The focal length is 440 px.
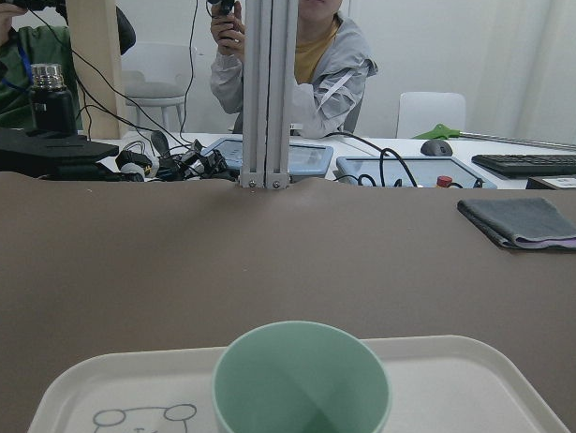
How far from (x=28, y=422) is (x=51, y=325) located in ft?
0.298

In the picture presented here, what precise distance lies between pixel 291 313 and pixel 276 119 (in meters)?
0.293

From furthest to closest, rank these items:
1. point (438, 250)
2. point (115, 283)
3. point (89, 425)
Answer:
point (438, 250), point (115, 283), point (89, 425)

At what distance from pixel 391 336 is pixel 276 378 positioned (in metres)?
0.149

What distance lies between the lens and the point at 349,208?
1.856 feet

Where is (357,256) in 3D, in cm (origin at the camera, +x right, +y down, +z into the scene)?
(7.2, 4.1, 45.2)

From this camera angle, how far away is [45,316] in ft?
1.109

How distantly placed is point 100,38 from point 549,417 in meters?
1.187

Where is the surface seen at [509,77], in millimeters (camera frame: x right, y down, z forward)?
(1119, -702, 2203)

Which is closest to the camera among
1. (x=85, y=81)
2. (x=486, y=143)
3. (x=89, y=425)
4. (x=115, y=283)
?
(x=89, y=425)

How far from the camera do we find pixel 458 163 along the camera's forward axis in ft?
3.330

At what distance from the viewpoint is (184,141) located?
3.940 ft

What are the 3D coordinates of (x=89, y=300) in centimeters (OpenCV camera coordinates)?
(-16.5, 7.0, 36.0)

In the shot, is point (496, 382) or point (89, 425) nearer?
point (89, 425)

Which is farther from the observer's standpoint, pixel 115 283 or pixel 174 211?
pixel 174 211

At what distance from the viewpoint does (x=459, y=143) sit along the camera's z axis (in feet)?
4.355

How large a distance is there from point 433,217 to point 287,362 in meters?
0.389

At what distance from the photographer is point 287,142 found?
58.1 centimetres

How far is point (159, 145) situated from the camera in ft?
3.133

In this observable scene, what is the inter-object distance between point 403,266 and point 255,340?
0.881 feet

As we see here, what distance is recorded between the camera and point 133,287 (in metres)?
0.381

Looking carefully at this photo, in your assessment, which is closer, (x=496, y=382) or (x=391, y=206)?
(x=496, y=382)

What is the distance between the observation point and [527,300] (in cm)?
39.6
